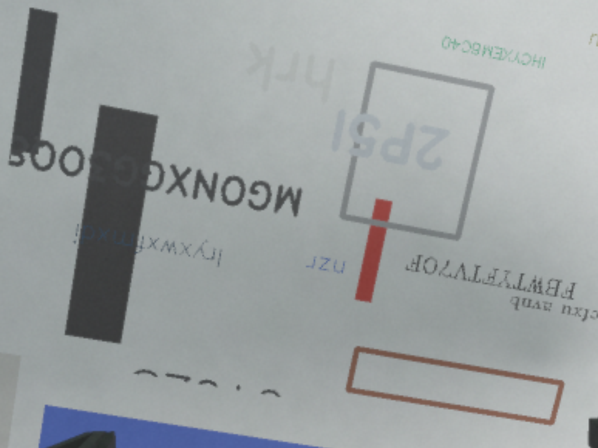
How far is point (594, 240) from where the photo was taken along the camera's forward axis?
15.5 cm

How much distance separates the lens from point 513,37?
0.482ft

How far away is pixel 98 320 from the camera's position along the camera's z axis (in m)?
0.152

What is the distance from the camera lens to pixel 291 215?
0.151m

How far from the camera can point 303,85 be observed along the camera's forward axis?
147mm

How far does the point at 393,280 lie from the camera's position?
0.154 metres
